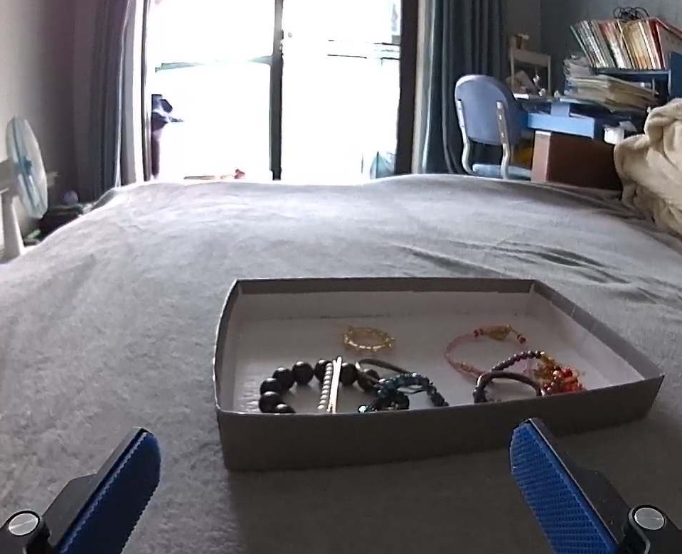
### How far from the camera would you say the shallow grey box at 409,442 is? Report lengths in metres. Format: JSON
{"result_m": 0.207}

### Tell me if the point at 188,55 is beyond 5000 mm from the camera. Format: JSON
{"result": false}

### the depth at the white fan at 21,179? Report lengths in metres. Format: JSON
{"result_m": 1.310}

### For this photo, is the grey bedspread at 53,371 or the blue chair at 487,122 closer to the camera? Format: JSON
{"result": "grey bedspread"}

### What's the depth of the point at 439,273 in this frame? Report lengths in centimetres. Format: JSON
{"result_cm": 52.6}

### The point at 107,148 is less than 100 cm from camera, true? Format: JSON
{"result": false}

